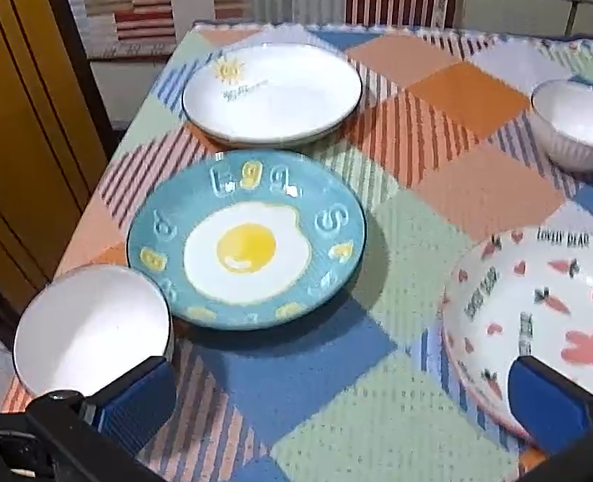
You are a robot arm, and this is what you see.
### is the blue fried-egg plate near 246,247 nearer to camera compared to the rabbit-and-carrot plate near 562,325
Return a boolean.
False

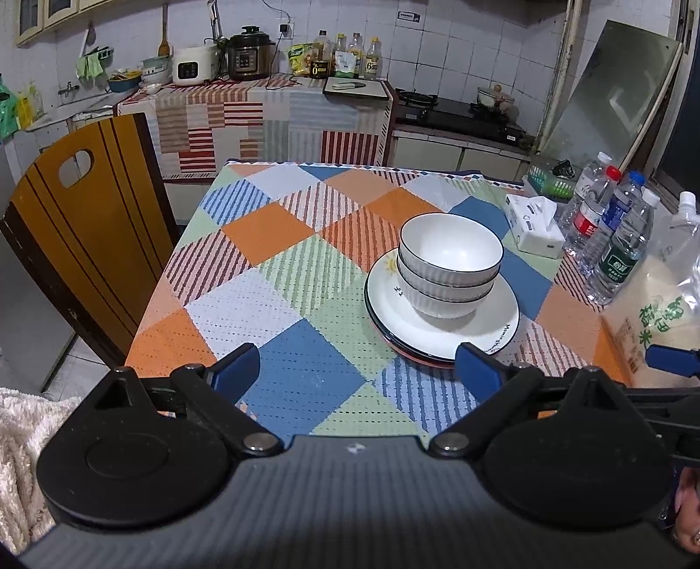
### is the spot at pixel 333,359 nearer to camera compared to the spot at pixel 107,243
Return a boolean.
True

